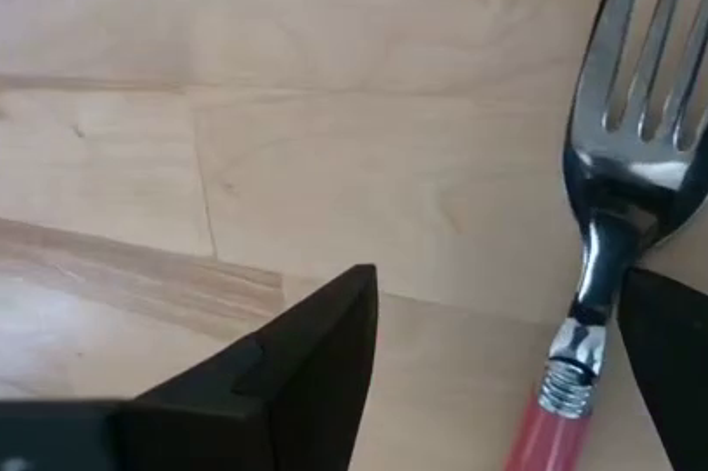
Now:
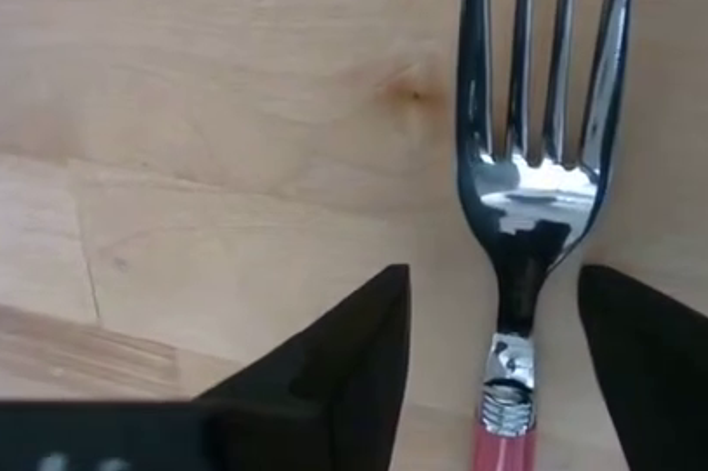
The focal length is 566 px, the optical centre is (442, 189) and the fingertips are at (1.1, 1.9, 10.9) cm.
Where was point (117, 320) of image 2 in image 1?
[229, 250]
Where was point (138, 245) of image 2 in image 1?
[244, 167]
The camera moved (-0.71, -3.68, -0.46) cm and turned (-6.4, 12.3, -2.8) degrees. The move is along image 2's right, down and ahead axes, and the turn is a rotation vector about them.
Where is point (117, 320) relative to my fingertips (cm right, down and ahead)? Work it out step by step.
Same point in image 1: (229, 250)
Lens distortion: small
With the camera's turn undone = (229, 250) rotated by (6.4, -12.3, 2.8) degrees = (76, 175)
Disparity in y = 175 − 320 = -145 px
Pixels from centre = 175 − 189 = -14 px
Depth = (focal length × move down − pixels from centre × move ahead) / disparity = (566 × (-3.68) − (-14) × (-0.46)) / (-145) = (-2082.88 − 6.44) / (-145) = -2089.32 / (-145) = 14.4 cm
Right of the camera = (x − centre x) × depth / focal length = (117 − 442) × 14.4 / 566 = -8.3 cm
Down from the camera = (y − centre y) × depth / focal length = (320 − 189) × 14.4 / 566 = 3.3 cm
From the fingertips = (right, down, depth) − fingertips = (-8.3, 3.3, 14.4) − (1.1, 1.9, 10.9) = (-9.4, 1.4, 3.5) cm
If I closed now, would that point be between the fingertips? no
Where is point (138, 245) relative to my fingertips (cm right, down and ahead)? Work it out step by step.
Same point in image 1: (244, 167)
Lens distortion: small
With the camera's turn undone = (244, 167) rotated by (6.4, -12.3, 2.8) degrees = (94, 83)
Disparity in y = 83 − 245 = -162 px
Pixels from centre = 83 − 189 = -106 px
Depth = (focal length × move down − pixels from centre × move ahead) / disparity = (566 × (-3.68) − (-106) × (-0.46)) / (-162) = (-2082.88 − 48.76) / (-162) = -2131.64 / (-162) = 13.2 cm
Right of the camera = (x − centre x) × depth / focal length = (138 − 442) × 13.2 / 566 = -7.1 cm
Down from the camera = (y − centre y) × depth / focal length = (245 − 189) × 13.2 / 566 = 1.3 cm
From the fingertips = (right, down, depth) − fingertips = (-7.1, 1.3, 13.2) − (1.1, 1.9, 10.9) = (-8.2, -0.6, 2.3) cm
If I closed now, would that point be between the fingertips? no
